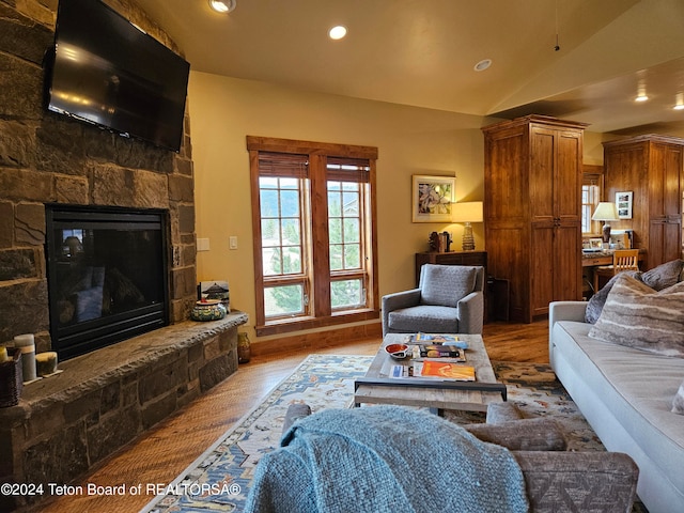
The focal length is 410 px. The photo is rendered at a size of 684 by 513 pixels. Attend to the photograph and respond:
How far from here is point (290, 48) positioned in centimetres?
354

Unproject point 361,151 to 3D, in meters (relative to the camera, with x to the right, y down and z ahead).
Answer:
(0.22, -1.17, 4.50)

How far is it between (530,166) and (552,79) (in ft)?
3.07

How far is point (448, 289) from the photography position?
3893 mm

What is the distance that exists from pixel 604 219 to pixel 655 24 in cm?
307

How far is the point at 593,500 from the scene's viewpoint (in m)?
0.76

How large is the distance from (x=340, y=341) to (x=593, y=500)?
377cm

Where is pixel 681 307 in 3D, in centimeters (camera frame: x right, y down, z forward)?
(180, 27, 216)

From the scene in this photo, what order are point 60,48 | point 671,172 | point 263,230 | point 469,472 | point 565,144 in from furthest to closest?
1. point 671,172
2. point 565,144
3. point 263,230
4. point 60,48
5. point 469,472

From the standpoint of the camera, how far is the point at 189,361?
2965 mm

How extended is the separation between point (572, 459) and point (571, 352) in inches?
79.4

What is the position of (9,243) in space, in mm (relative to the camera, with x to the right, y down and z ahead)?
(-1658, -67, 2025)

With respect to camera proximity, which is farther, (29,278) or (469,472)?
(29,278)

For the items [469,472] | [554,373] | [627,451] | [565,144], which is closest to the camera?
[469,472]

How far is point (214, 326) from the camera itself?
3.14m

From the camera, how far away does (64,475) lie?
6.55ft

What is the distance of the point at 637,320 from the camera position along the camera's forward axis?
2.29m

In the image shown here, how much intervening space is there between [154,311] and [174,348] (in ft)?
1.85

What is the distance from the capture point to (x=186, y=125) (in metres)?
3.37

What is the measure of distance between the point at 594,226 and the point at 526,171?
2.67 metres

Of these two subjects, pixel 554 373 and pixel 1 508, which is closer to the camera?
pixel 1 508

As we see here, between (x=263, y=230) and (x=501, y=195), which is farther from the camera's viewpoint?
(x=501, y=195)

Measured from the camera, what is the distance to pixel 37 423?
1.88 metres
